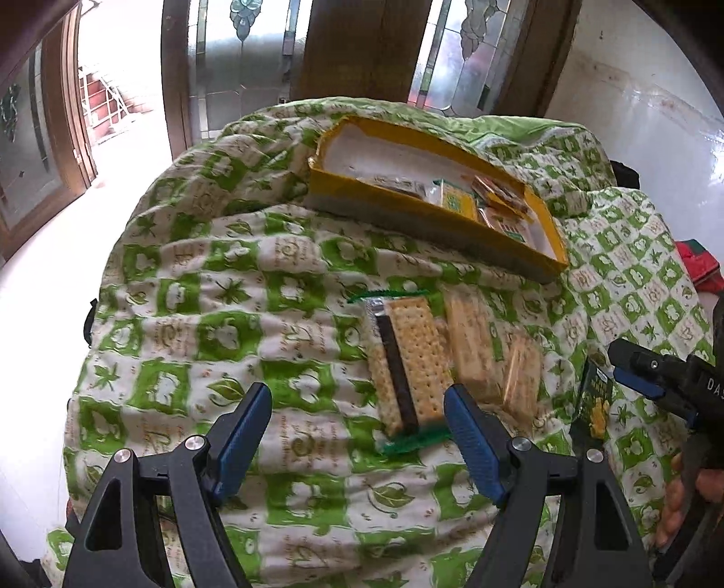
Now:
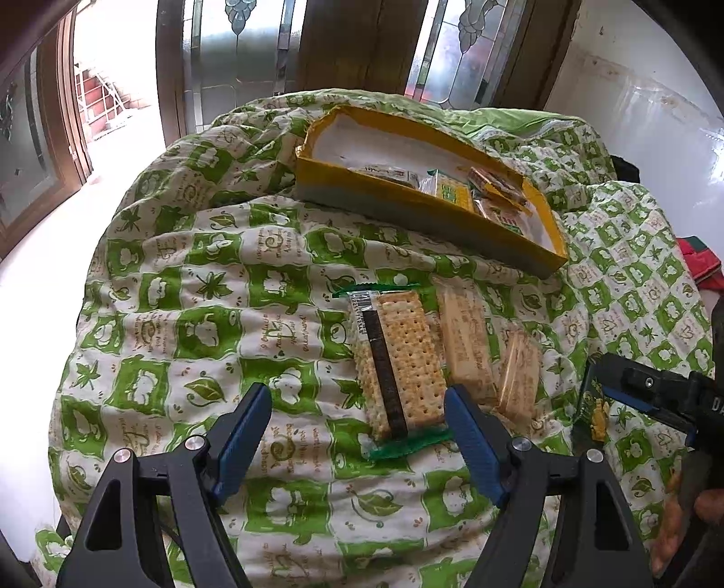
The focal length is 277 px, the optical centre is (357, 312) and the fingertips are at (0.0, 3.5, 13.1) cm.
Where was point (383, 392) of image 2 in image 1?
[396, 391]
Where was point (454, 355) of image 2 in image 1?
[461, 357]
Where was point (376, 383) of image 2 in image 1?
[390, 383]
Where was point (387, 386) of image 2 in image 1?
[399, 386]
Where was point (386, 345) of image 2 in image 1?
[398, 348]
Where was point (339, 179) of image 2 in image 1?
[349, 189]
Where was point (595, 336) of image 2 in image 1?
[594, 338]
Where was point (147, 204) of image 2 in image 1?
[163, 211]
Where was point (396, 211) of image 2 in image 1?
[404, 221]
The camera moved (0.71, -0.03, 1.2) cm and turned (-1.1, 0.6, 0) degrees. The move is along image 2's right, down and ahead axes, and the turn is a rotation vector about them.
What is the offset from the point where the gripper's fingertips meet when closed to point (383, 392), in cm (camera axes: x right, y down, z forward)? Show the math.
Match in image 1: (396, 391)
Lens distortion: small
With the camera's turn undone = (396, 391) rotated by (1.1, -0.6, 0) degrees = (393, 385)
Shift in x = 393 - 383 = 10 px
Pixels from centre = 393 - 357 = 36 px
Depth = (focal length * move right - pixels from centre * move ahead) / shift = (277 * 0.71 - 36 * 1.2) / 10 = (196.67 - 43.2) / 10 = 153.47 / 10 = 15.3 cm
Right of the camera ≈ 1.5 cm
Down from the camera ≈ 4.6 cm
Offset = (right, down, depth) - fingertips = (1.5, 4.6, 15.3) - (0.0, 3.5, 13.1) = (1.5, 1.1, 2.2) cm
Between the fingers? no
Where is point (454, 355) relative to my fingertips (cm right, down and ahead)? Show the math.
Match in image 1: (461, 357)
Lens distortion: small
With the camera's turn undone = (461, 357) rotated by (1.1, -0.6, 0) degrees = (457, 351)
Shift in y = 351 - 355 = -4 px, too small to triangulate
Depth by eye ≈ 17.0 cm
Right of the camera ≈ 6.2 cm
Down from the camera ≈ 2.8 cm
Offset = (right, down, depth) - fingertips = (6.2, 2.8, 17.0) - (0.0, 3.5, 13.1) = (6.2, -0.7, 3.9) cm
Between the fingers? no
